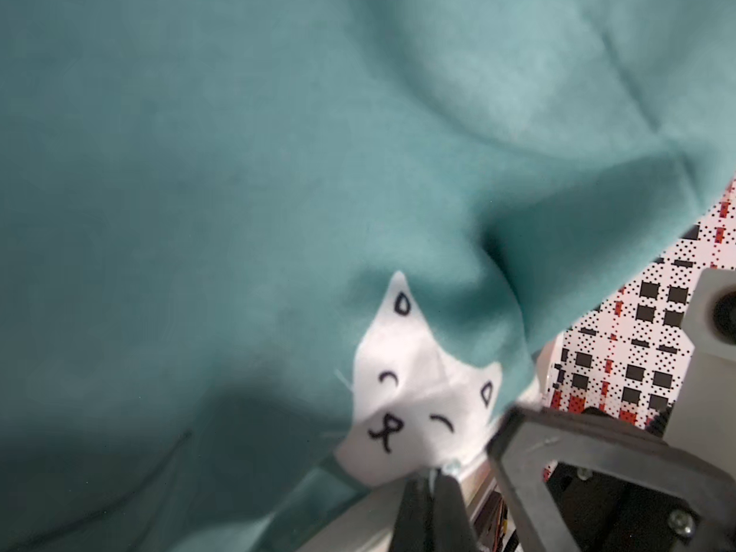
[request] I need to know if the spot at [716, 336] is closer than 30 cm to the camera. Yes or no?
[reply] yes
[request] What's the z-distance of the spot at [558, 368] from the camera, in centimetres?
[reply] 57.9 cm
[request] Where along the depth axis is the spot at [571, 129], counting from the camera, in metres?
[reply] 0.066 m
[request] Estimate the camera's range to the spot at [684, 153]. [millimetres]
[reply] 67 mm
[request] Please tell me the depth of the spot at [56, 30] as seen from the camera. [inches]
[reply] 1.9 in
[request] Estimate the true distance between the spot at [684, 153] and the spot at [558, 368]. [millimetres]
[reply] 587 mm
